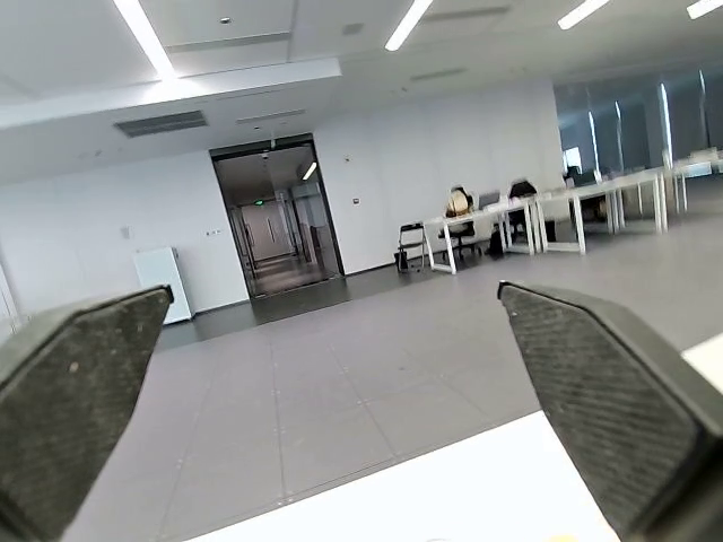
Question: Pixel (704, 521) or pixel (548, 352): which one is nearer the camera?
A: pixel (548, 352)
B: pixel (704, 521)
Answer: B

